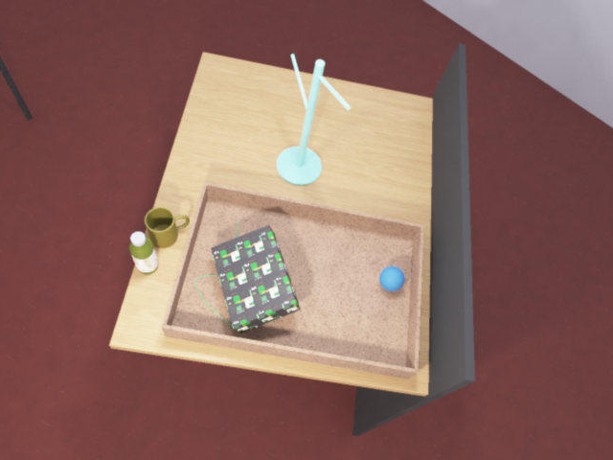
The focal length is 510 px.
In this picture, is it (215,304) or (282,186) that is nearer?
(215,304)

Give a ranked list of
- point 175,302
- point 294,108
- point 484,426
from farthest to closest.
point 484,426 → point 294,108 → point 175,302

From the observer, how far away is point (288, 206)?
4.513 ft

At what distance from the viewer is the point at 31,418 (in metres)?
1.903

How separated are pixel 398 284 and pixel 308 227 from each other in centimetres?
29.3

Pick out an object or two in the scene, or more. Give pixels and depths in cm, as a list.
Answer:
- bottle (144, 254): 118.8 cm
- box (254, 279): 121.9 cm
- ball (392, 279): 129.6 cm
- mug (162, 222): 134.1 cm

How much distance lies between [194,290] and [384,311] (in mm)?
489

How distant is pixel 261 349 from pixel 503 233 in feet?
5.793

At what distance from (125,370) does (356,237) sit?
1.176 m

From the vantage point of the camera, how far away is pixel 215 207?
1.396 metres

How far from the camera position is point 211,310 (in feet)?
4.144

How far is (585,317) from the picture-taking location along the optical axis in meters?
2.390

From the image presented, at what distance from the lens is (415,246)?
4.557 ft

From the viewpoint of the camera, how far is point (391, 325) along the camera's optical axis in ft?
4.280

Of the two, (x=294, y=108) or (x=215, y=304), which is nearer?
(x=215, y=304)

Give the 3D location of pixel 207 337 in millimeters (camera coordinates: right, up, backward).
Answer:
(-228, -248, -1176)

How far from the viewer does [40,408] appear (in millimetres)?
1921

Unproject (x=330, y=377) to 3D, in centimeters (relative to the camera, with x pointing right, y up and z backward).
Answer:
(5.9, -35.6, -122.8)
